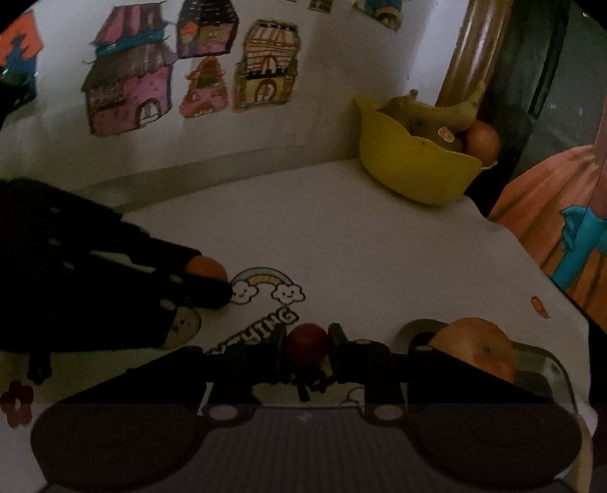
**Question:** How far into the scene is point (476,101), counting from the camera?
[A] 36.4 centimeters [B] 24.9 centimeters [C] 53.2 centimeters [D] 77.7 centimeters
**Answer:** B

**Question:** Depth estimate for point (244,84), please.
[A] 22.7 centimeters [B] 13.6 centimeters
**Answer:** A

**Question:** Report the depth value at point (474,123).
[A] 13.7 centimeters [B] 57.1 centimeters [C] 28.0 centimeters [D] 6.7 centimeters
**Answer:** C

**Question:** Based on this photo, what's the distance between point (474,123) and point (244,84)?
[A] 69.0 centimeters [B] 43.8 centimeters [C] 27.8 centimeters [D] 17.7 centimeters
**Answer:** C

